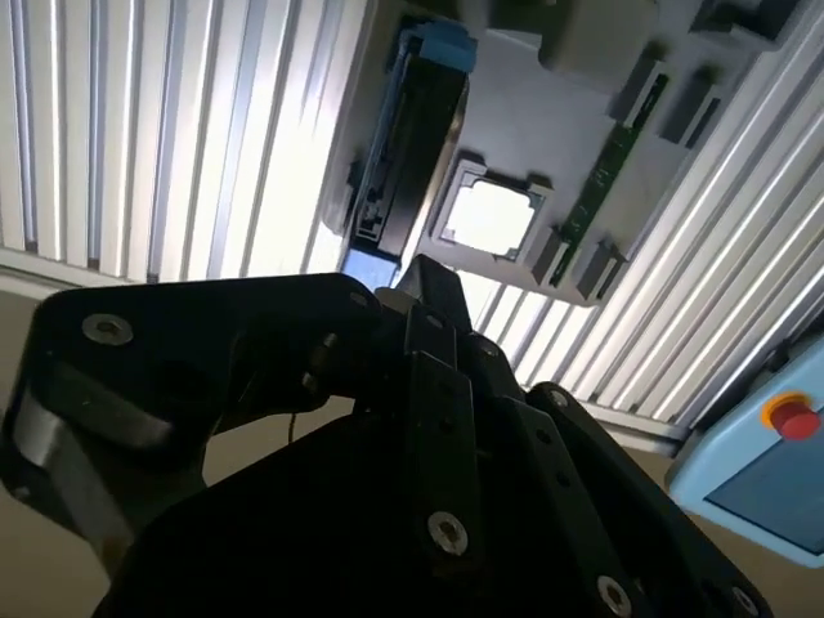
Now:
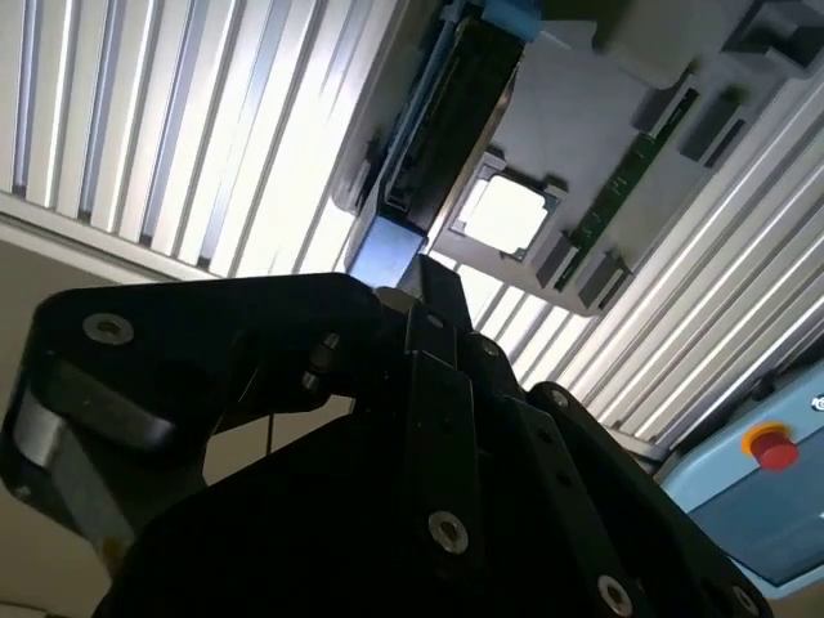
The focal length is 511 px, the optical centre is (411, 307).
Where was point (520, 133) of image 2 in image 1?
[496, 136]
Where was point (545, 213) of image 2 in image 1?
[532, 211]
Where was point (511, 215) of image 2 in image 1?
[498, 218]
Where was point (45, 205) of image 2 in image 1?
[57, 258]
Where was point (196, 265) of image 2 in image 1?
hidden
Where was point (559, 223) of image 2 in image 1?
[547, 219]
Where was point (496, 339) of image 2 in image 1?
[501, 337]
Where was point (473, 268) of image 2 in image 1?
[468, 272]
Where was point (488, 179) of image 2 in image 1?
[471, 186]
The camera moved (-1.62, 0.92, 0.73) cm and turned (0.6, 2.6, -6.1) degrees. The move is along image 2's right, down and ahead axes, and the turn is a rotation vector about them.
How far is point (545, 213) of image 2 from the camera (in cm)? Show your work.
In image 1: (532, 211)
Lens distortion: small
With the camera's turn undone = (532, 211) rotated by (-0.6, -2.6, 6.1) degrees = (517, 229)
Parallax in x = 517 − 545 = -28 px
Pixels from centre = 517 − 411 = 106 px
Depth = (focal length × move right − pixels from centre × move ahead) / parallax = (511 × (-1.62) − 106 × 0.73) / (-28) = (-827.82 − 77.38) / (-28) = -905.2 / (-28) = 32.3 cm
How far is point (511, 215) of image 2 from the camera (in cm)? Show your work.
In image 1: (498, 218)
Lens distortion: small
With the camera's turn undone = (498, 218) rotated by (-0.6, -2.6, 6.1) degrees = (483, 233)
Parallax in x = 483 − 511 = -28 px
Pixels from centre = 483 − 411 = 72 px
Depth = (focal length × move right − pixels from centre × move ahead) / parallax = (511 × (-1.62) − 72 × 0.73) / (-28) = (-827.82 − 52.56) / (-28) = -880.38 / (-28) = 31.4 cm
